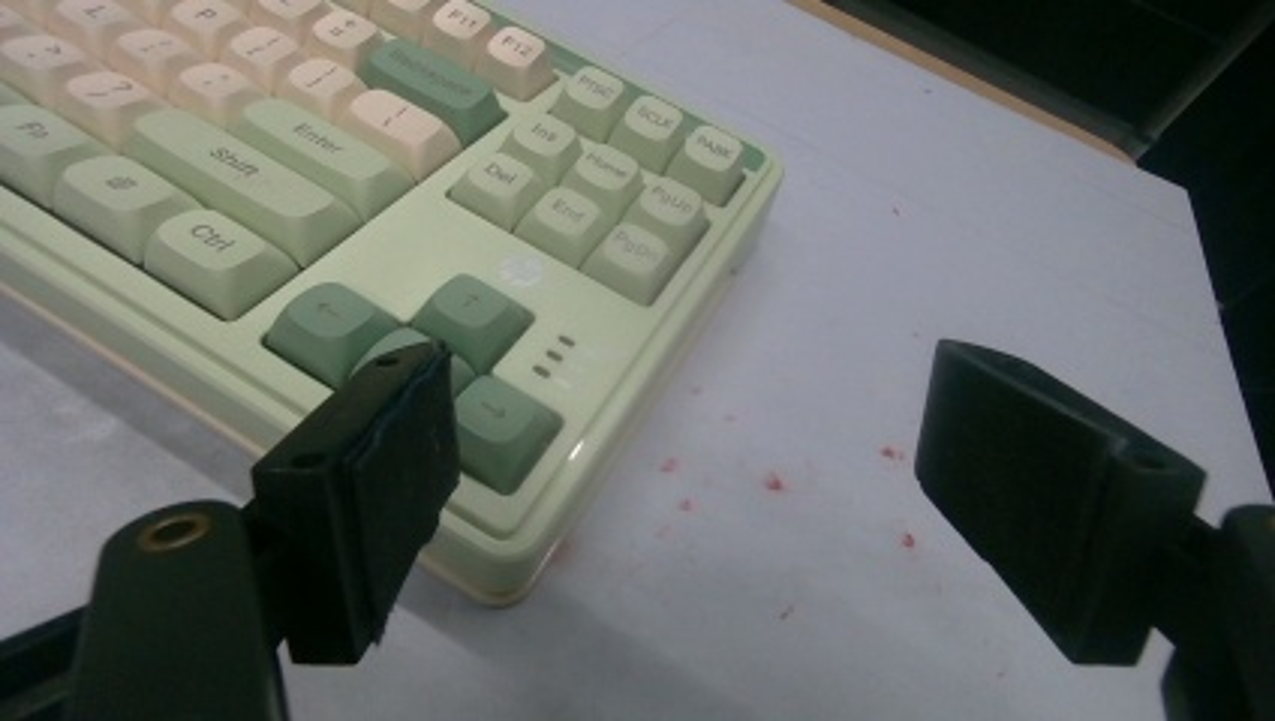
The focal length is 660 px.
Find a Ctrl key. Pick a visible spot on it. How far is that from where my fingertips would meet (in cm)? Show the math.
Where the fingertips would meet: pixel (687, 398), depth ≈ 11.2 cm
Ctrl key: pixel (208, 256), depth ≈ 12.6 cm
Forward = object depth - fingertip depth = 12.6 - 11.2 = 1.4 cm
Right of the fingertips ≈ -9.2 cm
Down from the fingertips ≈ -2.7 cm
Distance = √(forward² + right² + down²) = √(1.4² + (-9.2)² + (-2.7)²) = 9.7 cm
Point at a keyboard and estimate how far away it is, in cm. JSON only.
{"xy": [320, 184], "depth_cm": 14.9}
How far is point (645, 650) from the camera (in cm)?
13.1
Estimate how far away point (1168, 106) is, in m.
1.283
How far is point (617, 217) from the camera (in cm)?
16.8
